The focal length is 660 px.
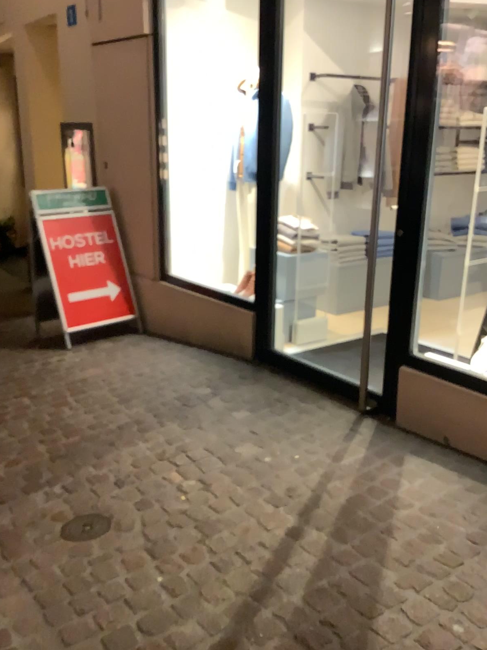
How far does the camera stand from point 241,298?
173 inches

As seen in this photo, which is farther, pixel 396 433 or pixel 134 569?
pixel 396 433

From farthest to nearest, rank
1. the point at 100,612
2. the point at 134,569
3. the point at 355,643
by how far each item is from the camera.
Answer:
the point at 134,569 > the point at 100,612 > the point at 355,643

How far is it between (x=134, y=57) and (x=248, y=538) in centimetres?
373

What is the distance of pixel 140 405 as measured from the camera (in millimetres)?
3692

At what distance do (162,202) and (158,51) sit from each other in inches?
41.0

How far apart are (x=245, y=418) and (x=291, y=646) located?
164cm

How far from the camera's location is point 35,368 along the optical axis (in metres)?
4.41

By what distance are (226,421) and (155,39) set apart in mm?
2778

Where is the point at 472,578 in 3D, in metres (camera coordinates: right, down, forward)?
(0.75, 0.82, 2.16)

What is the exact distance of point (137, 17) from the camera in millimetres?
4699

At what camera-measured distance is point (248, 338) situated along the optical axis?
428 cm

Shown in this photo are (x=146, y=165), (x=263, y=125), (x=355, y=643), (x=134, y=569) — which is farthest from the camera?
(x=146, y=165)

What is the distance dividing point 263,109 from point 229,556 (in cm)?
249

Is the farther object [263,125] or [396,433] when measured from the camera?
[263,125]

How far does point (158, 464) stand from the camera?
3013 millimetres

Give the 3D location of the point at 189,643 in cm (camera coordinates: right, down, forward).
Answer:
(-15, 92, 192)

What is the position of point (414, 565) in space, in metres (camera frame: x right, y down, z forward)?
(0.57, 0.81, 2.23)

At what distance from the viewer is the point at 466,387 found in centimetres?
299

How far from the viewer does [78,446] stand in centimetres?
323

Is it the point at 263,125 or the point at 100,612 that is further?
the point at 263,125

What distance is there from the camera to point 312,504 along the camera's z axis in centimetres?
264

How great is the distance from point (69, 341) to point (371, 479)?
2.93 m
